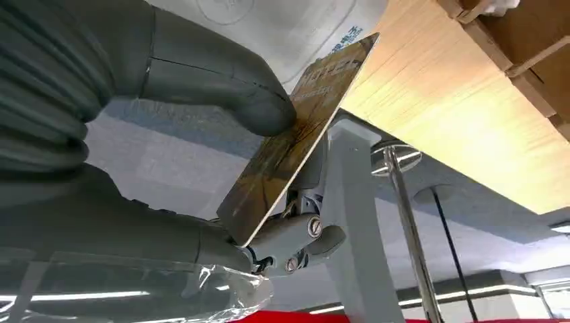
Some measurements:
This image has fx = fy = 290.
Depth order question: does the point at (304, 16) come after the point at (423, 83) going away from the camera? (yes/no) no
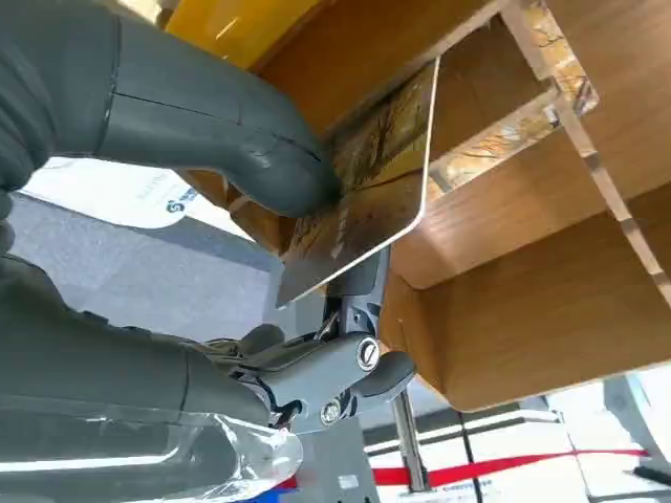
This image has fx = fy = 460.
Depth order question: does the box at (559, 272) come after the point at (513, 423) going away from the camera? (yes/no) no
